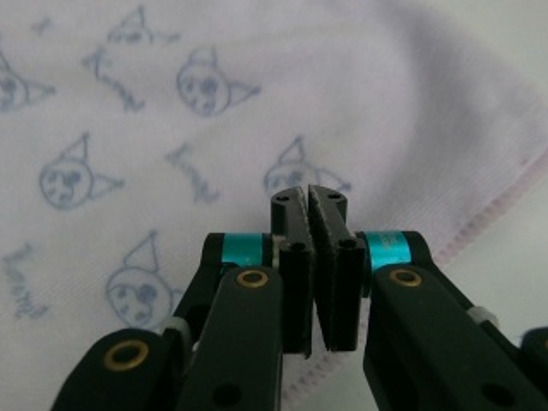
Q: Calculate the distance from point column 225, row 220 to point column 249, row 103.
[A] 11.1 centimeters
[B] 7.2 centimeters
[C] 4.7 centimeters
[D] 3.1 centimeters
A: [C]
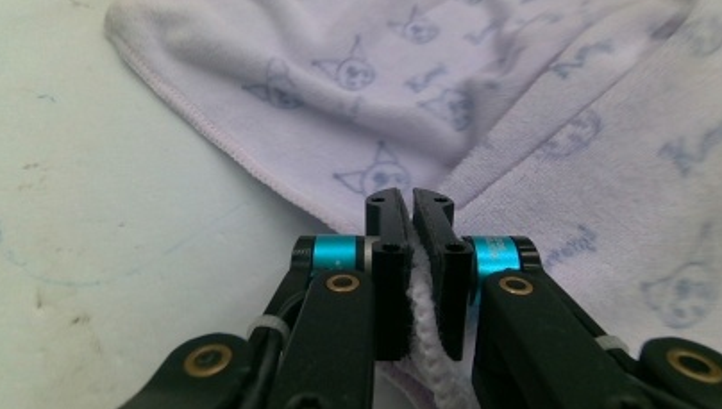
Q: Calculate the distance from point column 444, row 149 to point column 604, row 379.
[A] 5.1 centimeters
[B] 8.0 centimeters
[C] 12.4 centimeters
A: [C]
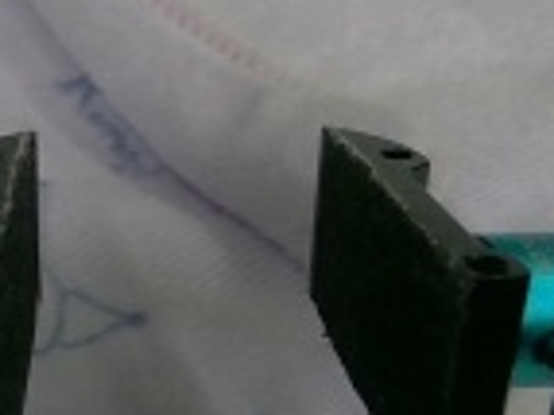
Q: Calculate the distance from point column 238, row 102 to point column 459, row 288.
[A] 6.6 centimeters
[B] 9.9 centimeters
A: [A]
